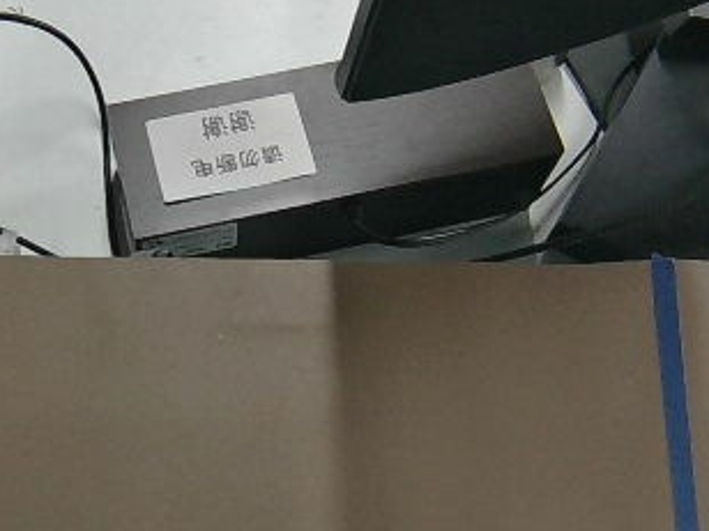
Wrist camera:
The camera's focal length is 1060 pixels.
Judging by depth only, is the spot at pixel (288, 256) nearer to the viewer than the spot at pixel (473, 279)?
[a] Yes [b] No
[b]

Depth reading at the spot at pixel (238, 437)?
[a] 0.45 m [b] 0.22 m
[a]

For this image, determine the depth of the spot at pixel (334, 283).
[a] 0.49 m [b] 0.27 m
[a]

